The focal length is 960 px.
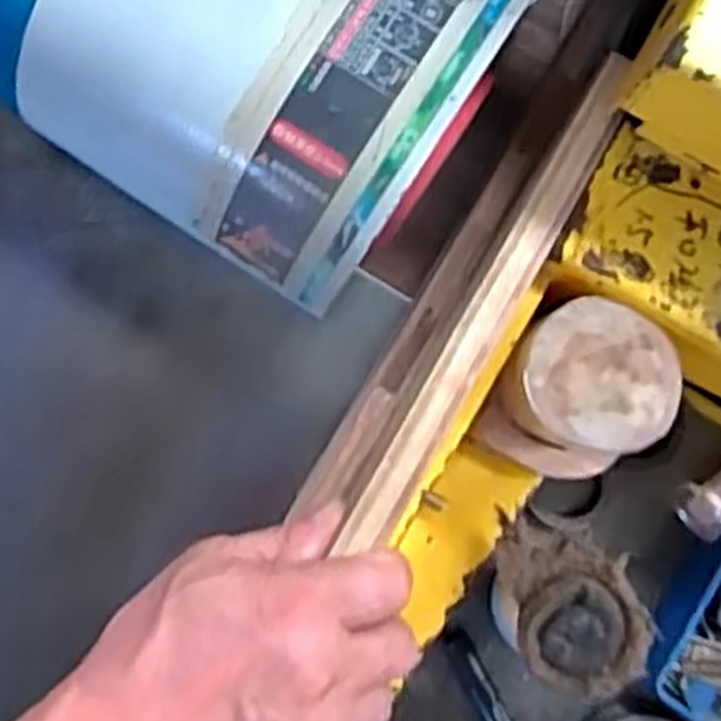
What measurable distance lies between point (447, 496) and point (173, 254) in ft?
0.660

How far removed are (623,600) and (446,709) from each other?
0.446 ft

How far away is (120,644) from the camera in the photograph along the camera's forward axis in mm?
380

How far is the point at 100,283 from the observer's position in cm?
53.9

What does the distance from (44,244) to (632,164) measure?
322 mm

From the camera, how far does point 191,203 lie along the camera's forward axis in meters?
0.451

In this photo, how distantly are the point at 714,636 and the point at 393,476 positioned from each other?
236 millimetres

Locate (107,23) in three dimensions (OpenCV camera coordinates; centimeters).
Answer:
(-11.2, -14.9, 40.0)

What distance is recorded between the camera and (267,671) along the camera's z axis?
366 mm

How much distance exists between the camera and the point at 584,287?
42.3 cm

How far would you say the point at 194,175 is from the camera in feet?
1.415

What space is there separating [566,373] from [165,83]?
0.694 ft

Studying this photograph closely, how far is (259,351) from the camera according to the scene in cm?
53.7

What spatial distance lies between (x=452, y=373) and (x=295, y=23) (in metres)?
0.162

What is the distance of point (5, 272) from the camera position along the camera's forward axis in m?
0.534

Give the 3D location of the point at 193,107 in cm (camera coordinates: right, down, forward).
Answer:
(-7.4, -11.2, 40.9)

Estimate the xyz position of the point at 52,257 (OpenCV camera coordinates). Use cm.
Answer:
(-17.6, -6.0, 53.7)

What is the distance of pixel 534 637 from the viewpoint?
45.0 cm
